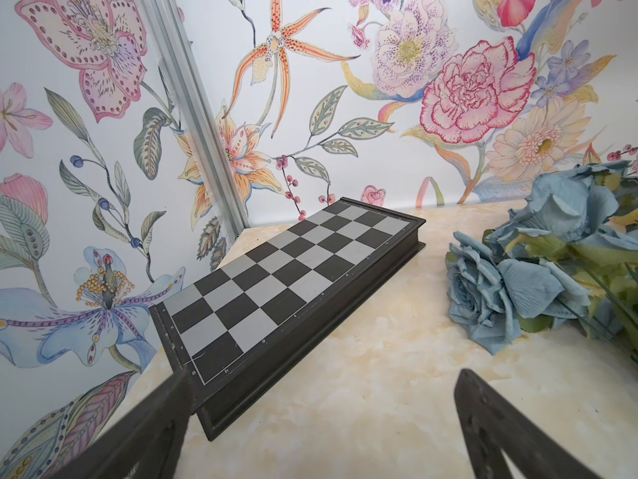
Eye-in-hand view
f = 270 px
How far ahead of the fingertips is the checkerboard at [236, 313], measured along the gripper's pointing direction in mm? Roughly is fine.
Approx. 146 millimeters
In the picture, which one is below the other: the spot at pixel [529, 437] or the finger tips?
The spot at pixel [529, 437]
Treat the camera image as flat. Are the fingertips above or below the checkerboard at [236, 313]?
Below
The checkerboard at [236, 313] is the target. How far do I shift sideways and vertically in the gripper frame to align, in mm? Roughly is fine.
Left 89 millimeters and down 101 millimeters
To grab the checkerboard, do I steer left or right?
Left
